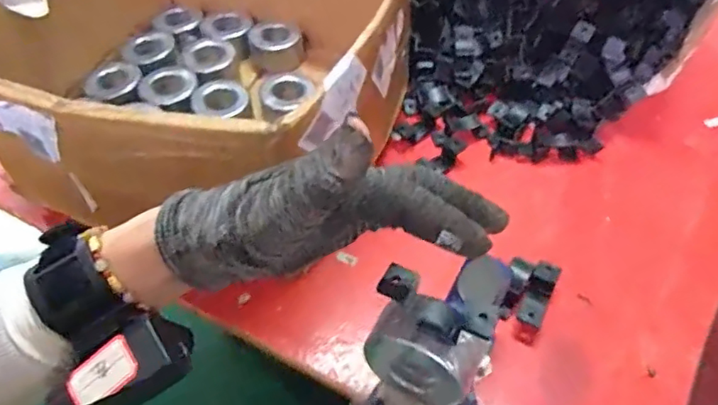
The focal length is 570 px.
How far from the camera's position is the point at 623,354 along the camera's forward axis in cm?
46.2

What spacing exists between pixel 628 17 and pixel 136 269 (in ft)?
1.830

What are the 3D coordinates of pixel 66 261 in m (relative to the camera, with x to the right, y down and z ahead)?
(-0.147, 0.030, 0.285)

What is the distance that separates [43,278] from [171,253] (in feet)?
0.238

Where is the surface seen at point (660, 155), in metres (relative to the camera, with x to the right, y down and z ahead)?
(0.318, -0.049, 0.598)

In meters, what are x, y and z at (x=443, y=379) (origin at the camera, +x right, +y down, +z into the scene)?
(0.049, 0.103, 0.330)

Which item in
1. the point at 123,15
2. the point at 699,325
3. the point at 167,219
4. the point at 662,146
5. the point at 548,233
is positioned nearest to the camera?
the point at 167,219

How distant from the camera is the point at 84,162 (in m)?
0.459

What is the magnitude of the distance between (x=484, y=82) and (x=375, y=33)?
0.225m

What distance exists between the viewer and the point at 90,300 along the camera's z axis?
0.290 m

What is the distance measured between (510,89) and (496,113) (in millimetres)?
30

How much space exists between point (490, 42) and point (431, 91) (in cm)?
8.6

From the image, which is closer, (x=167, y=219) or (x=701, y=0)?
(x=167, y=219)

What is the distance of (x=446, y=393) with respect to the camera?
0.330 metres

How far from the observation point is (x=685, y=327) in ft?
1.555

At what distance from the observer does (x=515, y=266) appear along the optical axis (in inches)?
19.20

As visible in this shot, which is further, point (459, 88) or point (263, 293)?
point (459, 88)

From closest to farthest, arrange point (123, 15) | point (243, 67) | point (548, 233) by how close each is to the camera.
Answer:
1. point (548, 233)
2. point (243, 67)
3. point (123, 15)

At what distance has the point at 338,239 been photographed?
26.5 cm

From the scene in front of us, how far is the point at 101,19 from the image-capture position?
79.0 centimetres

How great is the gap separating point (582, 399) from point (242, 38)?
0.521 metres

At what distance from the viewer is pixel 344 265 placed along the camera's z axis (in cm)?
51.9

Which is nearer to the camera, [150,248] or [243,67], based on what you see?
[150,248]
